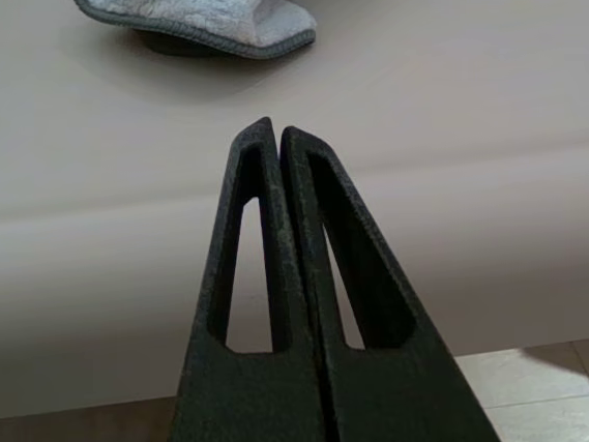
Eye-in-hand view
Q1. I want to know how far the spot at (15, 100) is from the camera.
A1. ~25.8 cm

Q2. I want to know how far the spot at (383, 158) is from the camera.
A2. ~23.7 cm

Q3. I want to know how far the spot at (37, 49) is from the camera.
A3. ~28.2 cm

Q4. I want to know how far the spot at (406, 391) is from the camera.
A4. ~7.9 cm

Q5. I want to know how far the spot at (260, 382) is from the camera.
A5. ~7.9 cm

